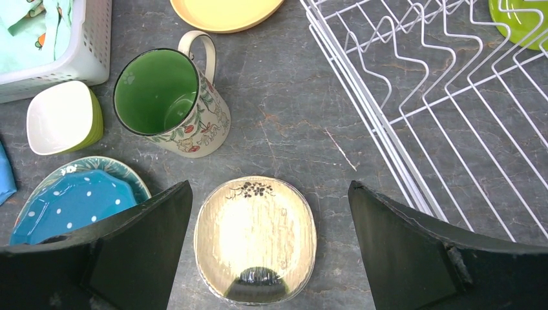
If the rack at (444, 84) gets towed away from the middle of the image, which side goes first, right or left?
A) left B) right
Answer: B
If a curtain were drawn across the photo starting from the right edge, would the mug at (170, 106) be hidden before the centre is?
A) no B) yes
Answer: A
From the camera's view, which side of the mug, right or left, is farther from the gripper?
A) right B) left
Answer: B
